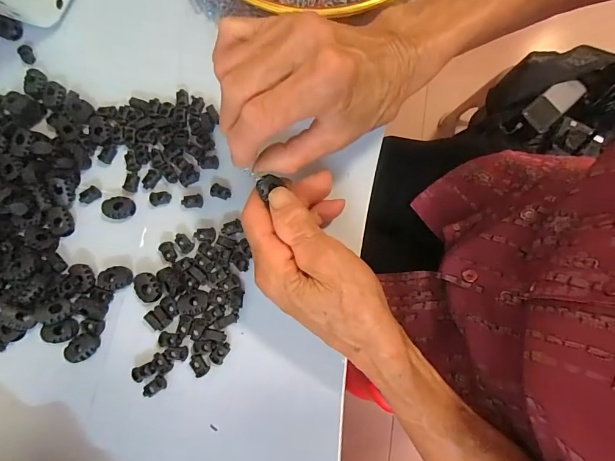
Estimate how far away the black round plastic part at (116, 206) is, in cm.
27.7
